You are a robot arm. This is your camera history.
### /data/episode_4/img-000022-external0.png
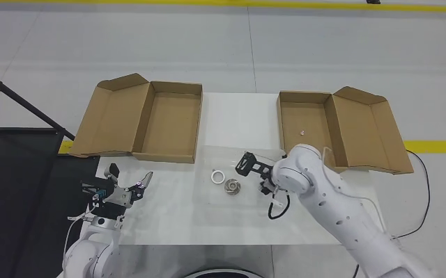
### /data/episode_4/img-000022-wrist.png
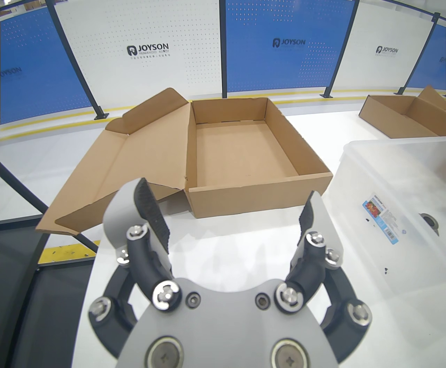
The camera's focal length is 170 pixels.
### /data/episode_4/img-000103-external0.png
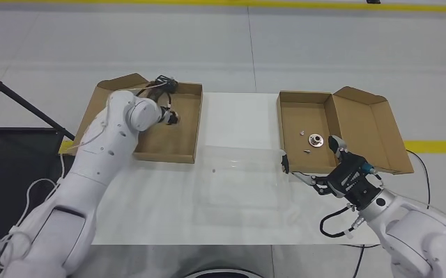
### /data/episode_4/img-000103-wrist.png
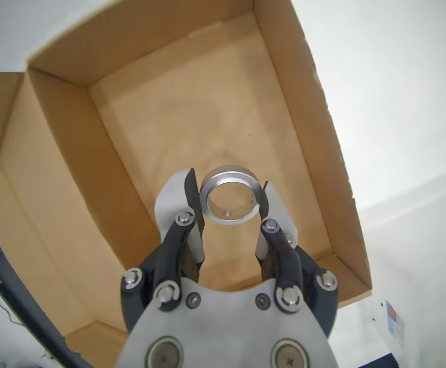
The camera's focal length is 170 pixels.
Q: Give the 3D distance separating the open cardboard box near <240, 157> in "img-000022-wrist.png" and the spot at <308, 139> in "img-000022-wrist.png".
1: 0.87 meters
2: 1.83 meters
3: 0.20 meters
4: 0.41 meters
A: 3
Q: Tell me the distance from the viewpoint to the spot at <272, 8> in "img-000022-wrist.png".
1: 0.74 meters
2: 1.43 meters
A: 2
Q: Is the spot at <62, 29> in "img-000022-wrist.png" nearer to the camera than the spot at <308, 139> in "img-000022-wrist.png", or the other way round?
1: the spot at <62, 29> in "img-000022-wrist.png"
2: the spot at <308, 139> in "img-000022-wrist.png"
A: 2
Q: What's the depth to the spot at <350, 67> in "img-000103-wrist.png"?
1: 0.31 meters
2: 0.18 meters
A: 2
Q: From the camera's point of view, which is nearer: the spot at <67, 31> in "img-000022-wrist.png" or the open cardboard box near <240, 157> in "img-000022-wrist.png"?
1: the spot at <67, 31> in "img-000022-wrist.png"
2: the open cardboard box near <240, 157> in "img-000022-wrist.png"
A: 2
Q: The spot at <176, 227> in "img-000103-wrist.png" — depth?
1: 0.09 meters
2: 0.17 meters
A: 1
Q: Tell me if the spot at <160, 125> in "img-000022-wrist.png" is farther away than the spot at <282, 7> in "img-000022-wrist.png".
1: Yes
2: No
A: 2
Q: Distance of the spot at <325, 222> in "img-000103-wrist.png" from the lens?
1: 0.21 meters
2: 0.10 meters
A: 1
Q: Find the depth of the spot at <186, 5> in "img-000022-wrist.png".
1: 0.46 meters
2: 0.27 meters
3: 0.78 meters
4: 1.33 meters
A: 4
